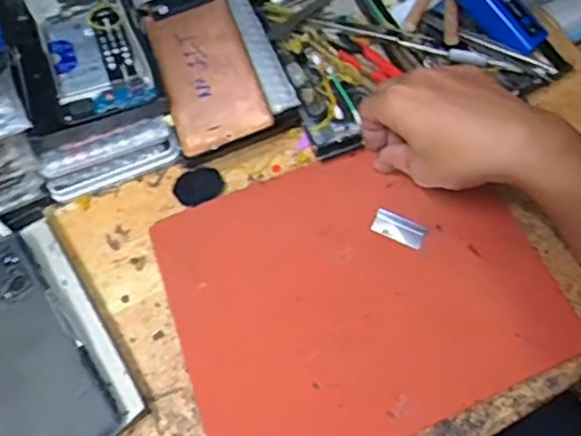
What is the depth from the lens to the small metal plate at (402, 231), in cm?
46.0
